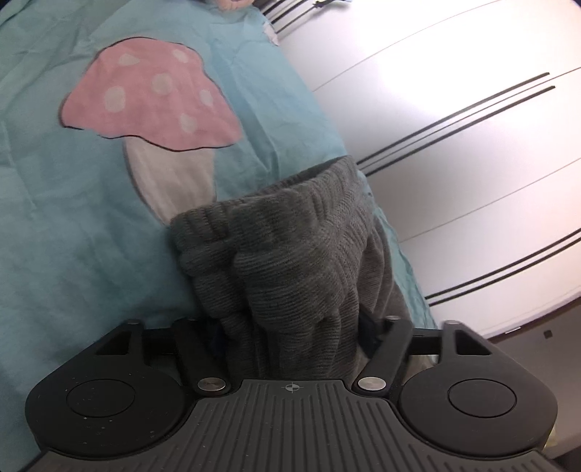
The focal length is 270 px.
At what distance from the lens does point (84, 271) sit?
81 mm

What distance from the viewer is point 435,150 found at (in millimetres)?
1001

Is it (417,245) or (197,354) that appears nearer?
(197,354)

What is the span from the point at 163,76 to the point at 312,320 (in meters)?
0.165

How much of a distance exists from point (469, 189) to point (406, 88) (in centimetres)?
52.4

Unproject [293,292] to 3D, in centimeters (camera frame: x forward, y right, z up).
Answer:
(9.1, 0.1, -1.8)

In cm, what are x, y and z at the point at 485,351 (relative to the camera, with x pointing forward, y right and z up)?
(6.6, 6.4, -3.7)

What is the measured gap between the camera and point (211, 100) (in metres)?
0.170

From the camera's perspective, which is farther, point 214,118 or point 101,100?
point 214,118

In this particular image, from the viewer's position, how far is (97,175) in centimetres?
9.5

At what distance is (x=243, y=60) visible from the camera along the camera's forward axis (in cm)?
23.8

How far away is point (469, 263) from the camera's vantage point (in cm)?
117.5

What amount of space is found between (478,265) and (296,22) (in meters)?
1.461

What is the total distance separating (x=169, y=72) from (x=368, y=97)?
1.069 m

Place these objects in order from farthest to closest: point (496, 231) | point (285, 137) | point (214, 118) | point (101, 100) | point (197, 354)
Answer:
point (496, 231)
point (285, 137)
point (214, 118)
point (101, 100)
point (197, 354)

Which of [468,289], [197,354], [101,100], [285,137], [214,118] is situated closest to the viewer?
[197,354]

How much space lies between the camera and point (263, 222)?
0.291 feet

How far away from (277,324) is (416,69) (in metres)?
1.176

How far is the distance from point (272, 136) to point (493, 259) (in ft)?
4.549

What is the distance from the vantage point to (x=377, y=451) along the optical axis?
3.9 cm

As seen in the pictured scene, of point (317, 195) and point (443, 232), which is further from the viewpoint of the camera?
point (443, 232)

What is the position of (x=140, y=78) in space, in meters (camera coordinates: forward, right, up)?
(0.121, -0.090, 0.095)

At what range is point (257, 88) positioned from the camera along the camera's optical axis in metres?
0.237
